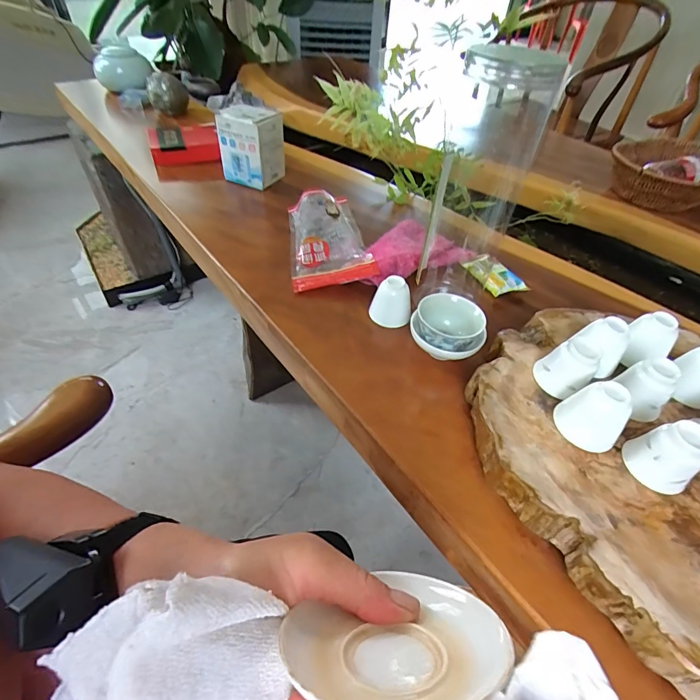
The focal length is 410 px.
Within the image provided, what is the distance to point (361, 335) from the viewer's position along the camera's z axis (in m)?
0.499

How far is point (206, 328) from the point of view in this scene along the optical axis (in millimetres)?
1477

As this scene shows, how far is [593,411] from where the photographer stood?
1.143 feet

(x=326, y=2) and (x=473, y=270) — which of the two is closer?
(x=473, y=270)

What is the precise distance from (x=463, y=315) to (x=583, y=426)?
6.97 inches

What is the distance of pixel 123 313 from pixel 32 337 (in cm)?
30.0

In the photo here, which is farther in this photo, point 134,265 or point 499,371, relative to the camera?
point 134,265

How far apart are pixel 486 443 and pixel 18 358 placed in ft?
5.302

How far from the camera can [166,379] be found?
1.310 meters

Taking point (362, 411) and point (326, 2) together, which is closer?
point (362, 411)

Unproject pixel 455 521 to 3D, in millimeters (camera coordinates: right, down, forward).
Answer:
(90, 147, 348)

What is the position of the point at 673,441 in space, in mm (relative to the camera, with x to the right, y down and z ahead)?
(257, 73, 323)

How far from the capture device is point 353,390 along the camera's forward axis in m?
0.440

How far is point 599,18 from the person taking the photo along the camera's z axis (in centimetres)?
172.8

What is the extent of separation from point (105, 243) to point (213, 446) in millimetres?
1141

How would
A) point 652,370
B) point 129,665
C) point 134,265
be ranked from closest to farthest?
point 129,665
point 652,370
point 134,265

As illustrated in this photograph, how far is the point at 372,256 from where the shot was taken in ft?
1.897

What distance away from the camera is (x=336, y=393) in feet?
1.434

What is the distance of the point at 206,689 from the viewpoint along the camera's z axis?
0.143 meters

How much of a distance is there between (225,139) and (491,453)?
68.3cm

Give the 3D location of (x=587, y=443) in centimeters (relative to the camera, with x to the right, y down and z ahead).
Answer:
(20.8, 8.2, 35.6)

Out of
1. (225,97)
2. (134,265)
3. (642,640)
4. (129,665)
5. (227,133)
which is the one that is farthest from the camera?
(134,265)

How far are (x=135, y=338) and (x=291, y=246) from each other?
1.081 m
